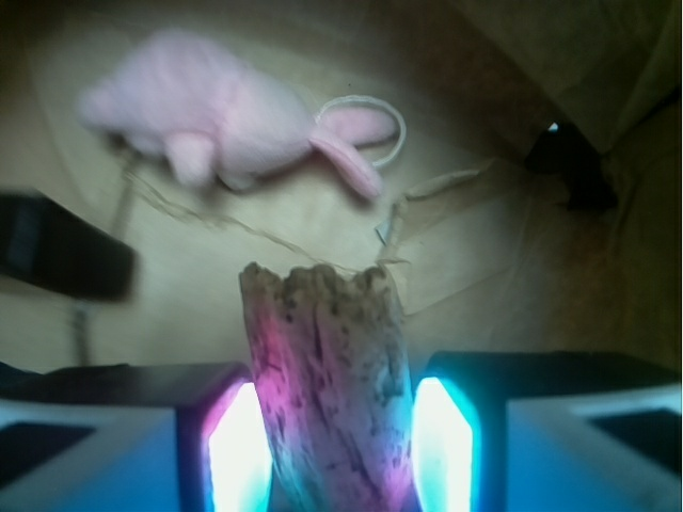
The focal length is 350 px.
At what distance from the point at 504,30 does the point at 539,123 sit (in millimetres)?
56

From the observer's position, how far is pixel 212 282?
0.138m

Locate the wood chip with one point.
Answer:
(332, 395)

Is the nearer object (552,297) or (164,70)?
(164,70)

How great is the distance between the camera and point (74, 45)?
130 mm

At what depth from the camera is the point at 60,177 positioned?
131mm

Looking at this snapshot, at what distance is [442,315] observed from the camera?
141 mm

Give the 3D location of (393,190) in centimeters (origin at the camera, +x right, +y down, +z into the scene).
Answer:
(2.8, -2.9, 14.2)

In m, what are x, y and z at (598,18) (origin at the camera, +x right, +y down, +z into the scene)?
(0.056, -0.050, 0.064)

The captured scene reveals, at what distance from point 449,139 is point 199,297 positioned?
11.8 centimetres

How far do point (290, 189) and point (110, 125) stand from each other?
0.066 meters

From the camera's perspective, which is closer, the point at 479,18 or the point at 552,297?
the point at 479,18

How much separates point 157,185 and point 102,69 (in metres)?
0.052

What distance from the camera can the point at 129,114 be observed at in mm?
103

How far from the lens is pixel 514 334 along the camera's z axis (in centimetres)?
13.9

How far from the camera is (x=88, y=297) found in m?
0.112

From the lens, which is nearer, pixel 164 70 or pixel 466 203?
pixel 164 70

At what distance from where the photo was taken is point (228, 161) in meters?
0.112
